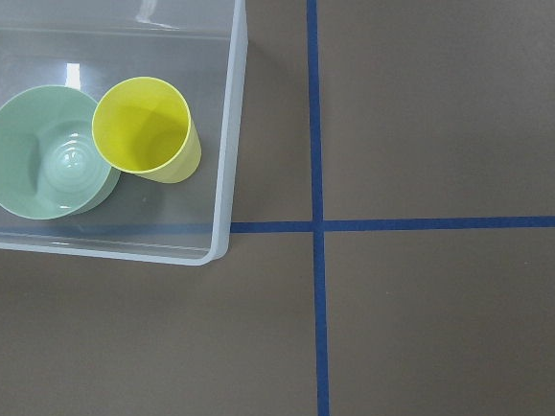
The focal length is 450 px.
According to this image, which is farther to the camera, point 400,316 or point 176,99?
point 400,316

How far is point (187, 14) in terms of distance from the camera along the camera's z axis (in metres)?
0.428

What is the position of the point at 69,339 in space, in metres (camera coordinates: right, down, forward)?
(-0.188, 0.119, 0.400)

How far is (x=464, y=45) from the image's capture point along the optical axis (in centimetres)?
42.9

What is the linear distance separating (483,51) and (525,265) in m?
0.205

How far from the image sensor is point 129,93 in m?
0.363

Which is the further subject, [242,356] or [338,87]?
[338,87]

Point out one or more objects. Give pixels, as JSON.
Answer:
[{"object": "box", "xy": [230, 156]}]

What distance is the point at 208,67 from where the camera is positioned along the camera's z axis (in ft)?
1.441

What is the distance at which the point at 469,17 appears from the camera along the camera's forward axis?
0.433m

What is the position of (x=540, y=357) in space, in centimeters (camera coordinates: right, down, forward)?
(22.7, 12.9, 38.0)

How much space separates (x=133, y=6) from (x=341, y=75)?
206mm

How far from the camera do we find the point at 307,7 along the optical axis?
17.45 inches

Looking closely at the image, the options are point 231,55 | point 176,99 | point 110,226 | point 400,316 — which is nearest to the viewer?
point 231,55

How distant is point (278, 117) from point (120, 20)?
185 millimetres

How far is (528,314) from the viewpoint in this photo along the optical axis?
1.267 feet

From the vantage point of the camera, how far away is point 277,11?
444 millimetres

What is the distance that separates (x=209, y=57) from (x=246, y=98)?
0.057 m
